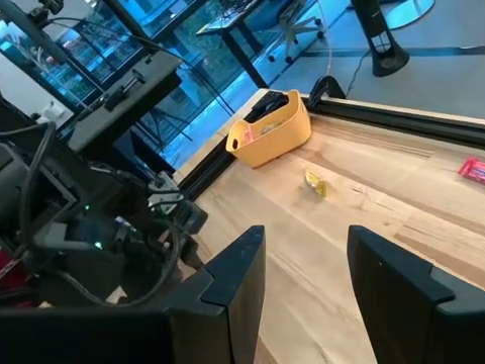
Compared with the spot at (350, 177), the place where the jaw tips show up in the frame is lower.
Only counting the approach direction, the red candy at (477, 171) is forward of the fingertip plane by 23.2 cm.
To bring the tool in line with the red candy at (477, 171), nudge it right.
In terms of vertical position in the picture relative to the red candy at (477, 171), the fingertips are further down.
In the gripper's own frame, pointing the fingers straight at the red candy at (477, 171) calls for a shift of 19.6 cm right and 5.4 cm down.
